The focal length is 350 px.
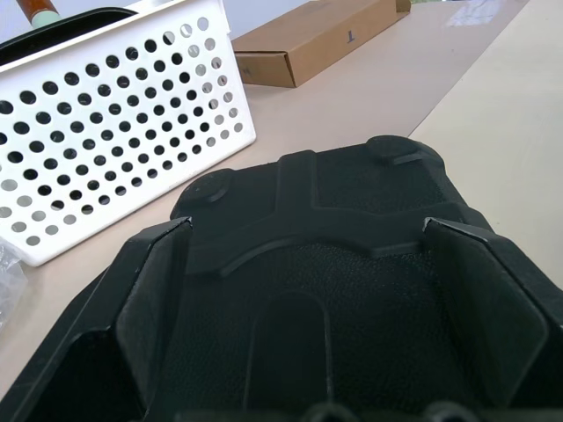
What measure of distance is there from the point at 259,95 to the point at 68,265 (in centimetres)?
29.0

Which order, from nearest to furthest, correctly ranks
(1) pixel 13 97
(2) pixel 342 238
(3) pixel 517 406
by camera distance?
(3) pixel 517 406
(2) pixel 342 238
(1) pixel 13 97

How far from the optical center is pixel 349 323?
9.1 centimetres

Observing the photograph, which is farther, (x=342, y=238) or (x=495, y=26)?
(x=495, y=26)

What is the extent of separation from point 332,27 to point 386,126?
204mm

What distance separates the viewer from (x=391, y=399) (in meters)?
0.076

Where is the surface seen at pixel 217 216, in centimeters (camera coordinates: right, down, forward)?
(-2.6, 0.2, 14.5)

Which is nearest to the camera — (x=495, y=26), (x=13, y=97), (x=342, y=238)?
(x=342, y=238)

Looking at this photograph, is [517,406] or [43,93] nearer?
[517,406]

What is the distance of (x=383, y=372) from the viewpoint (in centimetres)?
8.1

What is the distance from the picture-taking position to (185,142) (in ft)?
1.000

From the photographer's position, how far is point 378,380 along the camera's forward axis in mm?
80

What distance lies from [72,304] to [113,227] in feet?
0.818

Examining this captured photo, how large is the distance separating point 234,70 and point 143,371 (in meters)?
0.285

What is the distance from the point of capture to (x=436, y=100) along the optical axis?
322 mm

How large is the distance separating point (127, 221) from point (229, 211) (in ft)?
0.615

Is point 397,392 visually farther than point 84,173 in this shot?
No

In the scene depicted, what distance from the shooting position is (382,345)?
86mm

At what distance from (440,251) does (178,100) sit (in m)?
0.256

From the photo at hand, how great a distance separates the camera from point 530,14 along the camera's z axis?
42.8 centimetres

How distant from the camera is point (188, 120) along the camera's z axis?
0.981ft

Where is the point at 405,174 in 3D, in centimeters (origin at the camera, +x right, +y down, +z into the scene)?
(4.9, -1.5, 13.8)

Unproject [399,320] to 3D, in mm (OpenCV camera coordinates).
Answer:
(30, 28, 90)
